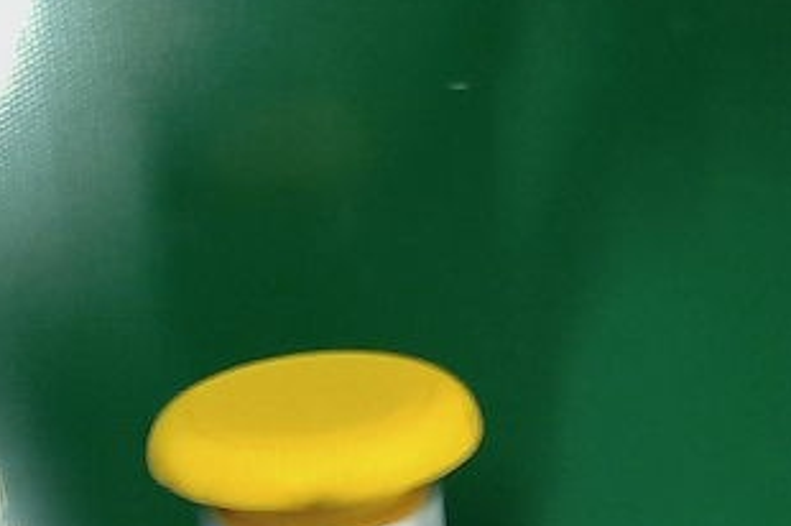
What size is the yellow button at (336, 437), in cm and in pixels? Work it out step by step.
True span ≈ 4.3 cm
Endpoints: (151, 437), (478, 437)
Apparent span = 478 − 151 = 327 px
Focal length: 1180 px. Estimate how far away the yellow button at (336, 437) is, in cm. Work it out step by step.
Depth = focal length × true span ÷ apparent span = 1180 × 4.3 ÷ 327 = 15.5 cm
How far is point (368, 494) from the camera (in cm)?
14.4
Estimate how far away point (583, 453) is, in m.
0.21
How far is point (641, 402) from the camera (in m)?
0.21
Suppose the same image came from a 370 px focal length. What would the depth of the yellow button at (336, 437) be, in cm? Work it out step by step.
Depth = focal length × true span ÷ apparent span = 370 × 4.3 ÷ 327 = 4.9 cm
